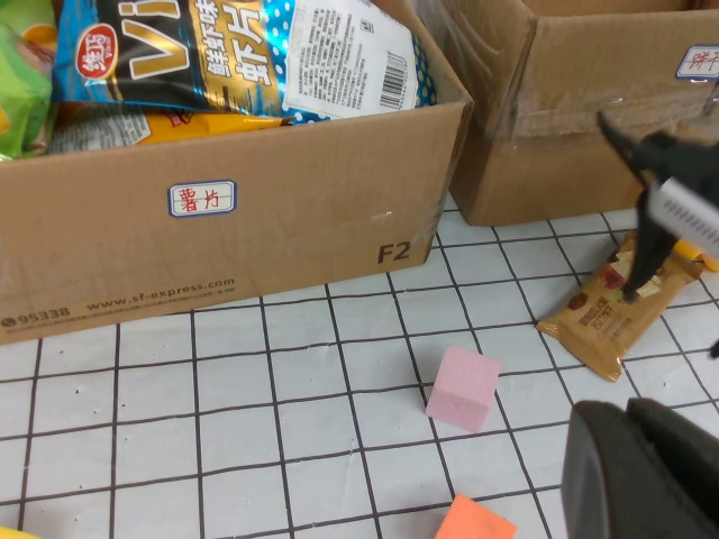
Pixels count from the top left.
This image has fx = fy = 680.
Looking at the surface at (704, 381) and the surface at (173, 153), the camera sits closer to the surface at (173, 153).
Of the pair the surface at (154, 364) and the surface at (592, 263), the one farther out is the surface at (592, 263).
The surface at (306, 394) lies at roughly 42.8 cm from the camera.
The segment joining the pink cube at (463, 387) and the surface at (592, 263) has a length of 18.8 cm.
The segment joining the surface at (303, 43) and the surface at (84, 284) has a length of 19.2 cm.
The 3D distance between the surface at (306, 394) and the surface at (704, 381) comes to 26.9 cm.
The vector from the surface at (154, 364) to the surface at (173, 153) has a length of 14.7 cm.
